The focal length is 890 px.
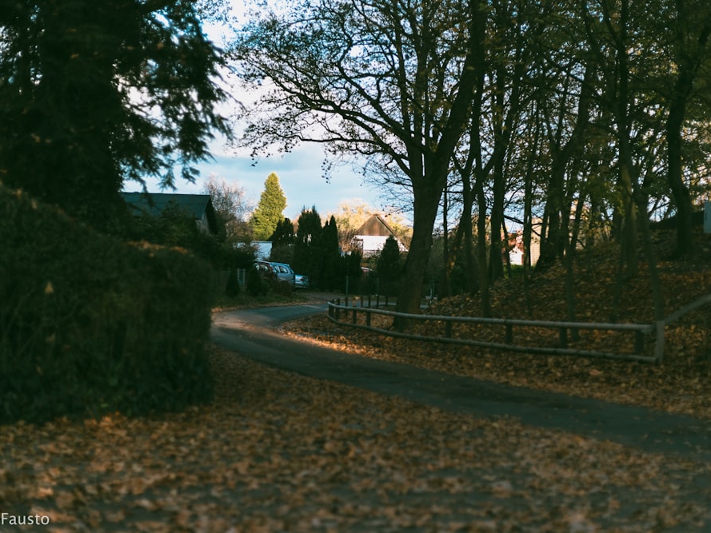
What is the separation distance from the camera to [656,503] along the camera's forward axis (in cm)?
654

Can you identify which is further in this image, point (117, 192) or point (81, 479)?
point (117, 192)

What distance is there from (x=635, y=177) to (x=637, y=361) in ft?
12.5

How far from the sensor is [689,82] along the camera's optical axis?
19.7 meters

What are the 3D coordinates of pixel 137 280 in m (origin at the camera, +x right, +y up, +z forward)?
(-2.26, -0.15, 9.26)

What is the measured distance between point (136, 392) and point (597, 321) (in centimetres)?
1494

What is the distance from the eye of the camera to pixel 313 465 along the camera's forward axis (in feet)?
24.3

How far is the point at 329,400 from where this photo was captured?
1128 cm

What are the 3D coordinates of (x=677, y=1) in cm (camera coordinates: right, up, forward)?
(595, 490, 1628)

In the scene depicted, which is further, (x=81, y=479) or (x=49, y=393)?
(x=49, y=393)

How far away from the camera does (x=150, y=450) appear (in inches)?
313

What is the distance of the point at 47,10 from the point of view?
11.8 meters

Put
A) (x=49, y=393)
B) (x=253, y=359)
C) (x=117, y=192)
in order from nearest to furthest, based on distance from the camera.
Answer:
(x=49, y=393) < (x=117, y=192) < (x=253, y=359)

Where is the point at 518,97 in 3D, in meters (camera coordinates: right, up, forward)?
(4.34, 4.49, 23.56)

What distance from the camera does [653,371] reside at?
49.4 ft

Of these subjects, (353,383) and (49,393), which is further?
(353,383)

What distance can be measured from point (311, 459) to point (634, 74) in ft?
45.7

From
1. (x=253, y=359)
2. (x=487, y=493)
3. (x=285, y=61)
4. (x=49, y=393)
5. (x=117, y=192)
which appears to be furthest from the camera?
(x=285, y=61)

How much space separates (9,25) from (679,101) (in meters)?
14.2

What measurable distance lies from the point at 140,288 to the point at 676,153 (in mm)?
17386

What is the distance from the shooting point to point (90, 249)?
9140 mm

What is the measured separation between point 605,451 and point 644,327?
6.27 metres

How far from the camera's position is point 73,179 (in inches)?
472
